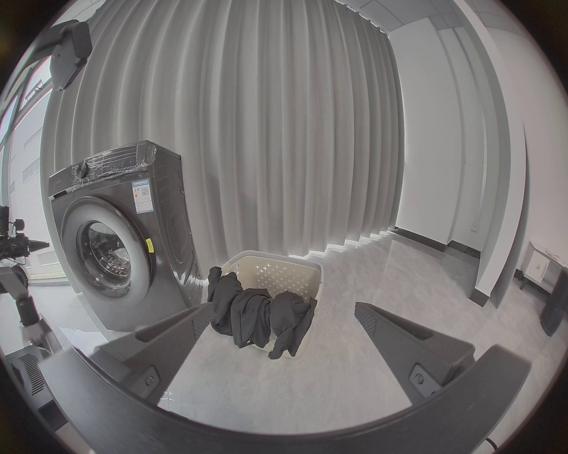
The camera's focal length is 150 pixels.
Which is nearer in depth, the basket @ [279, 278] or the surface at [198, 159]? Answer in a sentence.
Of the basket @ [279, 278] and the surface at [198, 159], the one in front from the camera's view is the basket @ [279, 278].
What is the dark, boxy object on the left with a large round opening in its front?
A washing machine
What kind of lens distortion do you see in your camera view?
Strong fisheye distortion with dark corners
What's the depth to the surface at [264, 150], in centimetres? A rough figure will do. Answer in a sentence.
From the viewpoint of this photo, the surface at [264, 150] is 93 cm away.
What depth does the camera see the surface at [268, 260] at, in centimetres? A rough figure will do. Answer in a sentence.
The photo places the surface at [268, 260] at a depth of 68 cm.
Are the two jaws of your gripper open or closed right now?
The jaws are open, with a wide gap between them.
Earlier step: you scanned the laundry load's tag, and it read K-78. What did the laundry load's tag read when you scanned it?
K-78
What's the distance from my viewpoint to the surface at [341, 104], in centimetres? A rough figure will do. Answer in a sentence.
The estimated depth of the surface at [341, 104] from the camera is 103 cm.
